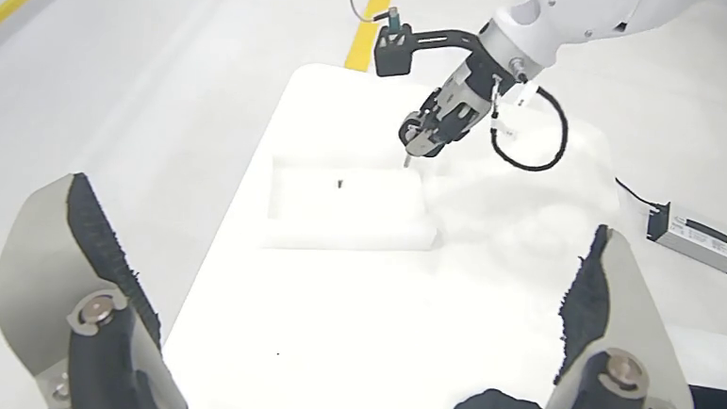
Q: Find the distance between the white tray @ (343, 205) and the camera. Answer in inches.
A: Approx. 26.5 in.
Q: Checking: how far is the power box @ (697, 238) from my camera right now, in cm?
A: Approx. 139.1 cm.
